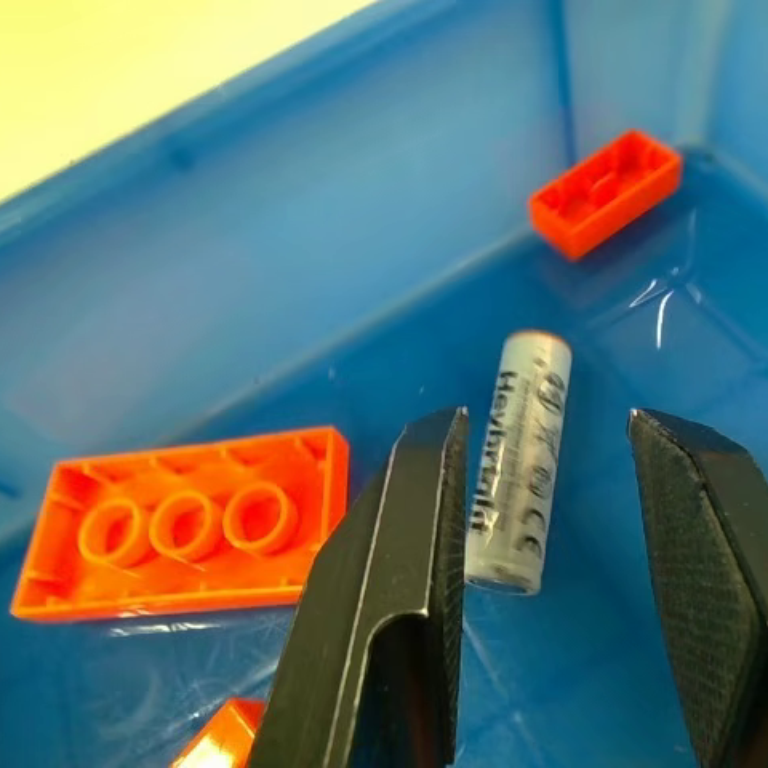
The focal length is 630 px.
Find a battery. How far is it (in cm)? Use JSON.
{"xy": [520, 463], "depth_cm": 12.4}
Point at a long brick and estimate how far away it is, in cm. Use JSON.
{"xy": [184, 520], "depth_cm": 12.8}
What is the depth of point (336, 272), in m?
0.141
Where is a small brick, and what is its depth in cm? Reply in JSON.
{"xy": [607, 191], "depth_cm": 15.2}
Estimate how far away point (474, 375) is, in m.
0.147
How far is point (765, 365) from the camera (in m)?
0.137
